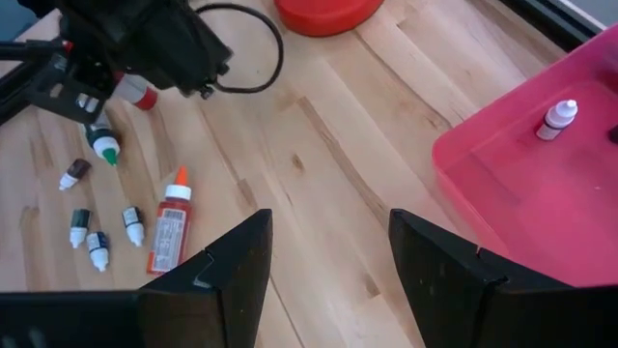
Operator: Suppose you stand behind the camera facing the same way. Which shoulder, left or right, is the pink tray at (x=531, y=188) farther from?
Robot: left
Operator: Should the camera swing right or left to bring the tiny bottle at (x=166, y=251) toward the centre of the view?
Robot: left
Operator: A scanner reads this picture one horizontal line at a time, beginning with the top line. Which of the tiny bottle at (x=166, y=251) or the white cap at (x=177, y=191) does it reach first?
Robot: the white cap
Operator: In a NumPy image array indexed as img[row, col] with row 0 at the top, is the row index of the white cap at (x=177, y=191) smaller than that of the tiny bottle at (x=166, y=251)?
Robot: yes
Operator: From the camera's view, which way should the gripper move to reach the tiny bottle at (x=166, y=251): right or left?
Robot: left
